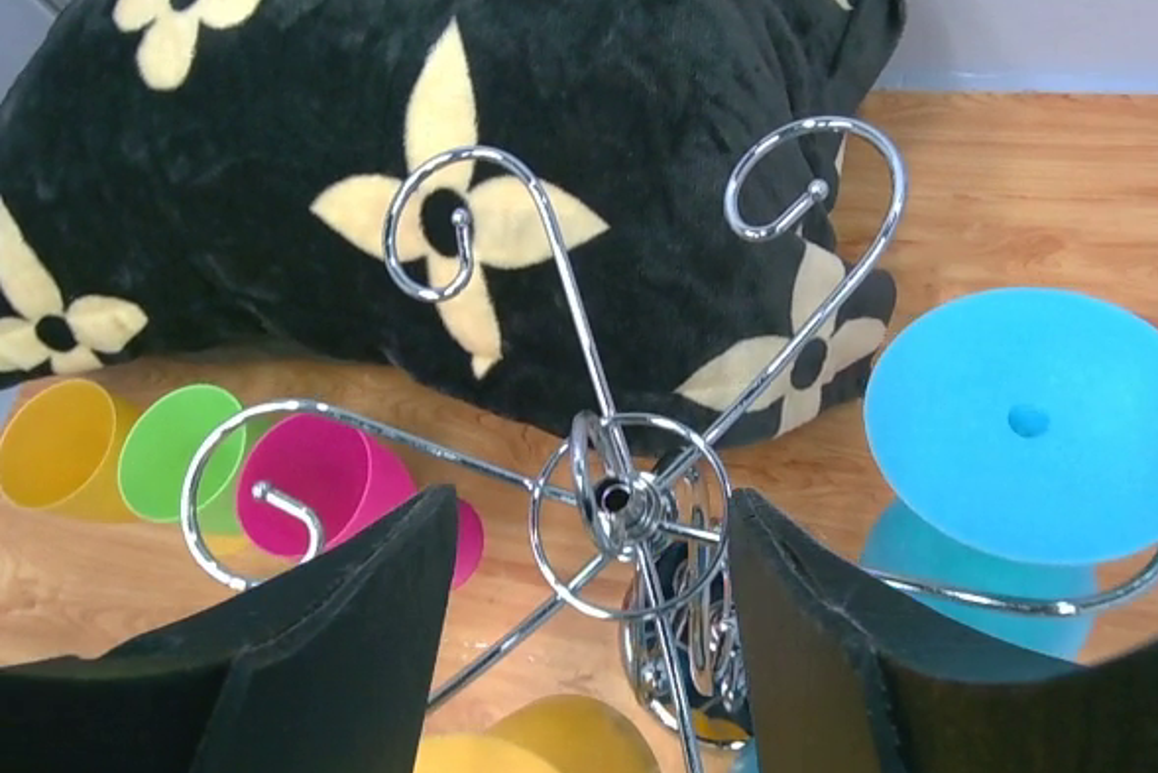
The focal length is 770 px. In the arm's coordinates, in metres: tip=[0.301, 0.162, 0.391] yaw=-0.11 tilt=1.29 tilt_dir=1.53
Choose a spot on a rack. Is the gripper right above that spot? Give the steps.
Rack: at (626, 506)
Spot straight below the gripper: (741, 675)
Error right in the picture ≈ -0.003 m
Error up in the picture ≈ 0.015 m
Picture right, in the arm's axes = (cos(yaw), sin(yaw)) = (cos(-0.11), sin(-0.11)) = (0.994, -0.110)
Picture up, in the arm's axes = (-sin(yaw), cos(yaw)) = (0.110, 0.994)
Move = error right × picture right + error up × picture up = -0.003 × (0.994, -0.110) + 0.015 × (0.110, 0.994) = (-0.001, 0.015) m
New position = tip + move = (0.301, 0.162) + (-0.001, 0.015) = (0.300, 0.177) m
Distance to move = √((-0.001)² + 0.015²) = 0.015 m
Lined up (within 0.02 m)? 0.015 < 0.02, so yes
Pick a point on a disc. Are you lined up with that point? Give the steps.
Disc: at (1042, 423)
Spot straight below the gripper: (741, 675)
Error right in the picture ≈ 0.099 m
Error up in the picture ≈ 0.027 m
Picture right, in the arm's axes = (cos(yaw), sin(yaw)) = (cos(-0.11), sin(-0.11)) = (0.994, -0.110)
Picture up, in the arm's axes = (-sin(yaw), cos(yaw)) = (0.110, 0.994)
Move = error right × picture right + error up × picture up = 0.099 × (0.994, -0.110) + 0.027 × (0.110, 0.994) = (0.101, 0.016) m
New position = tip + move = (0.301, 0.162) + (0.101, 0.016) = (0.402, 0.178) m
Distance to move = √(0.101² + 0.016²) = 0.102 m
Lined up (within 0.02 m)? 0.102 ≥ 0.02, so no
